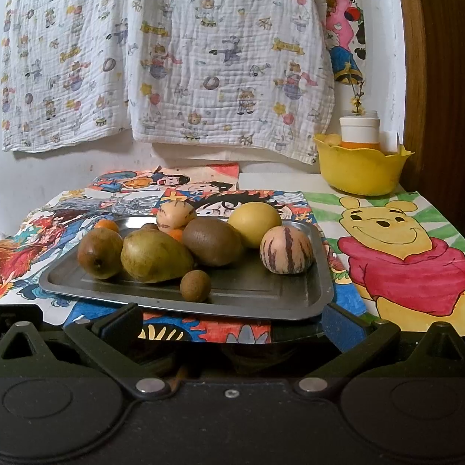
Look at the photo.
Judging by the image, how wide do you think the kiwi is?
1: 3 cm 2: 1 cm 3: 2 cm 4: 5 cm
=> 4
Which of the two, the brown pear near [99, 253] or the yellow bowl, is further from the camera?
1: the brown pear 2: the yellow bowl
=> 2
closest to cam between the Pooh sheet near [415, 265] and the small brown fruit near [195, 286]?
1: the Pooh sheet 2: the small brown fruit
=> 2
Who's farther from the camera here, the yellow round fruit near [254, 223] or the green pear near [155, 256]?
1: the yellow round fruit 2: the green pear
=> 1
